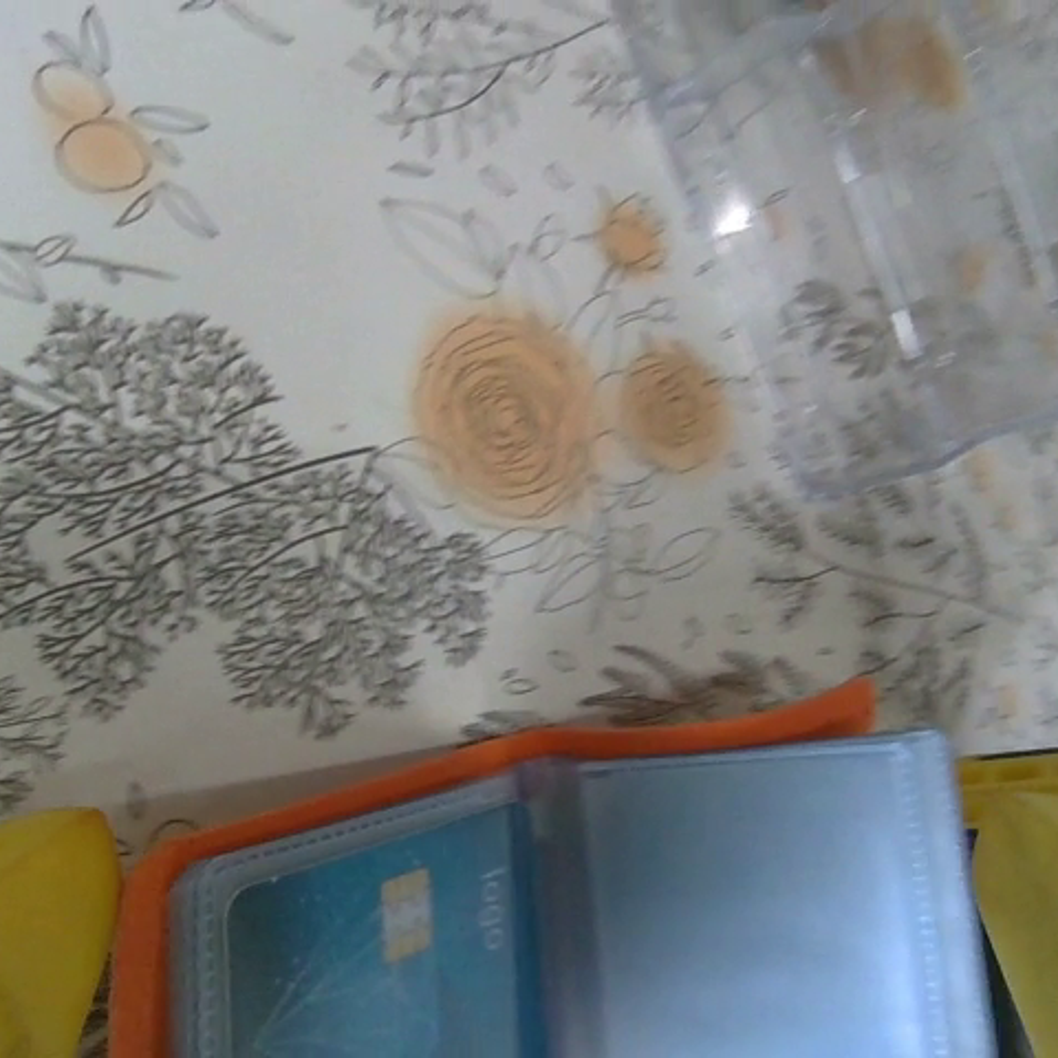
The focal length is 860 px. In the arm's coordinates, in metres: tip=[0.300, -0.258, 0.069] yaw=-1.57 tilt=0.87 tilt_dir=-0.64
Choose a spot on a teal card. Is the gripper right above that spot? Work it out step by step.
Teal card: at (371, 955)
Spot straight below the gripper: (380, 809)
Offset right in the picture ≈ -0.002 m
Offset up in the picture ≈ -0.019 m
Picture right, in the arm's axes = (cos(yaw), sin(yaw)) = (cos(-1.57), sin(-1.57)) = (0.001, -1.000)
Picture up, in the arm's axes = (-sin(yaw), cos(yaw)) = (1.000, 0.001)
Move = offset right · picture right + offset up · picture up = -0.002 · (0.001, -1.000) + (-0.019) · (1.000, 0.001) = (-0.019, 0.002) m
Target = tip + move = (0.300, -0.258) + (-0.019, 0.002) = (0.281, -0.256) m
Length of the move = √((-0.019)² + 0.002²) = 0.019 m
Lined up (within 0.02 m)? 0.019 < 0.02, so yes
